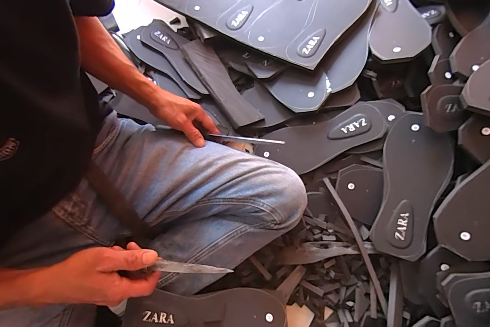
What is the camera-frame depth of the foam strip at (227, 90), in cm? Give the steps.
Opposite edges: (188, 42), (250, 124)
Physical size across the view: about 23.0 cm
Size in the image = sqrt((250 - 188)^2 + (124 - 42)^2) = 103 px
Focal length: about 270 px
Distance from the camera = focal length * physical size / size in the image = 270 * 23.0 / 103 = 60.3 cm
